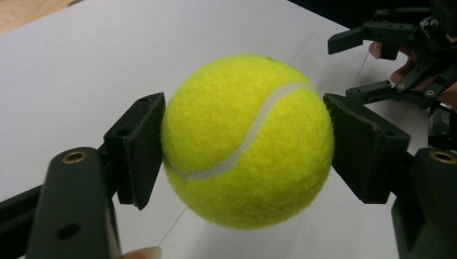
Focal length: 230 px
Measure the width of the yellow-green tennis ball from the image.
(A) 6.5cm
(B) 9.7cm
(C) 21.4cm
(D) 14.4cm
(A)
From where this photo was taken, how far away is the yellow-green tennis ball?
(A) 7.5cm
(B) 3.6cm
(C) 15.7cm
(A)
